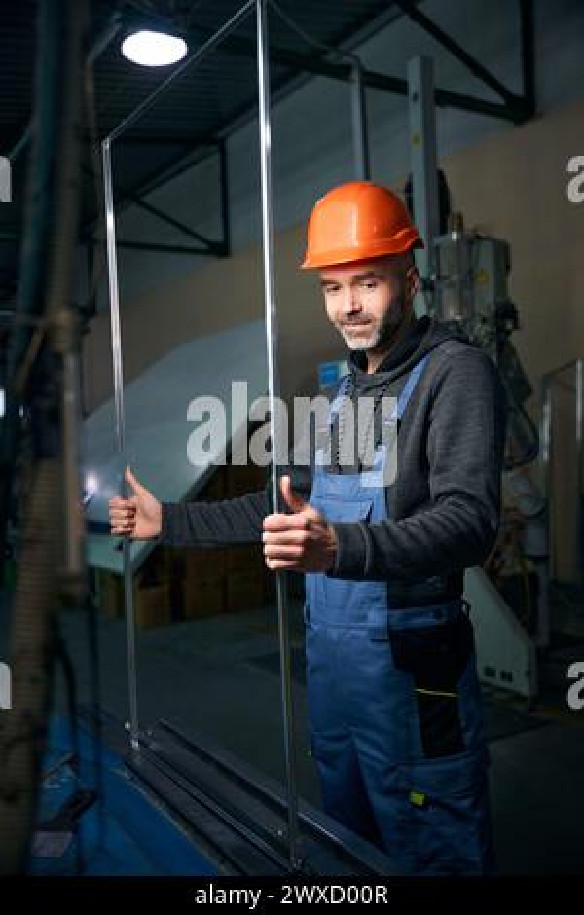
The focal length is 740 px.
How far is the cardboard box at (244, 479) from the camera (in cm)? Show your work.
Edge pixels: (226, 480), (267, 480)
Real size ≈ 26.9 cm
Apparent size = 267 - 226 = 41 px
Depth = focal length · real size / apparent size = 740 · 26.9 / 41 = 485.5 cm
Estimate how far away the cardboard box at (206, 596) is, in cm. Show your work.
Edge pixels: (183, 599), (225, 599)
Real size ≈ 26.5 cm
Apparent size = 225 - 183 = 42 px
Depth = focal length · real size / apparent size = 740 · 26.5 / 42 = 466.9 cm
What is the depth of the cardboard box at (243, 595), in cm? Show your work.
Edge pixels: (243, 573), (243, 611)
Real size ≈ 25.5 cm
Apparent size = 611 - 573 = 38 px
Depth = focal length · real size / apparent size = 740 · 25.5 / 38 = 496.6 cm
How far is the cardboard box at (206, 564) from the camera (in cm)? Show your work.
Edge pixels: (185, 562), (226, 562)
Real size ≈ 26.3 cm
Apparent size = 226 - 185 = 41 px
Depth = focal length · real size / apparent size = 740 · 26.3 / 41 = 474.7 cm
